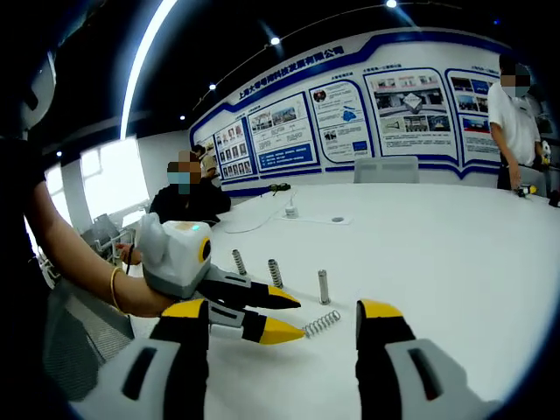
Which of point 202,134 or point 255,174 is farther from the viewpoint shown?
point 202,134

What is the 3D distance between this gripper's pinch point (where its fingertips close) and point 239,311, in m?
0.070

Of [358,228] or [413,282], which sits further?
[358,228]

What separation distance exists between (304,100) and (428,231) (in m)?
2.384

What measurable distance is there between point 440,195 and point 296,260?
688 mm

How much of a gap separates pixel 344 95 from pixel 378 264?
7.267 feet

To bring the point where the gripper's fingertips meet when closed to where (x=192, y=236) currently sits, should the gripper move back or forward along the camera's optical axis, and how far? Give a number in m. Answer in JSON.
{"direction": "forward", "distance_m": 0.030}

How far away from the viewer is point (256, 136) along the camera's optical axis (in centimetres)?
287.6

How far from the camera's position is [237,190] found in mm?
3725

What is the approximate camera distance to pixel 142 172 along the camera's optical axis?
3.480 m

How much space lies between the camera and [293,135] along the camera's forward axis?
2.450 m

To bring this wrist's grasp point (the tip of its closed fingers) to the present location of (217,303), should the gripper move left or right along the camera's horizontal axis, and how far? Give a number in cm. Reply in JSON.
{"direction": "left", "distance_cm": 7.2}

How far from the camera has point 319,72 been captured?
1812 millimetres

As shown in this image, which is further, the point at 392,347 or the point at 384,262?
the point at 384,262

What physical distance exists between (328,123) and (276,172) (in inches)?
46.88

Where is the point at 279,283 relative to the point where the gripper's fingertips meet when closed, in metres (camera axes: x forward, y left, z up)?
(0.178, 0.010, -0.053)

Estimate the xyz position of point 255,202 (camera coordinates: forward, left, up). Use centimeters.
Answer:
(106.4, 16.4, 8.2)

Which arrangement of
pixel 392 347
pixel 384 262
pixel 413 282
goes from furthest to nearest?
pixel 384 262, pixel 413 282, pixel 392 347

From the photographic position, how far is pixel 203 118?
11.842 feet

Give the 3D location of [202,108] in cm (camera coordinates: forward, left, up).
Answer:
(348.4, 189.5, 255.2)

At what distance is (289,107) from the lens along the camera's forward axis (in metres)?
2.303

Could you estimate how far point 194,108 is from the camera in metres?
3.662

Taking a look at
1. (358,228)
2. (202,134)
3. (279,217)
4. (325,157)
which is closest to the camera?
(358,228)

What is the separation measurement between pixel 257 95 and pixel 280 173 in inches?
54.81

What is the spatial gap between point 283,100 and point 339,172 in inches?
52.71

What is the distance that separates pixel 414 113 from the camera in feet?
4.501

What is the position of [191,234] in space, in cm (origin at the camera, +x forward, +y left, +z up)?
(15.7, 8.6, -1.6)
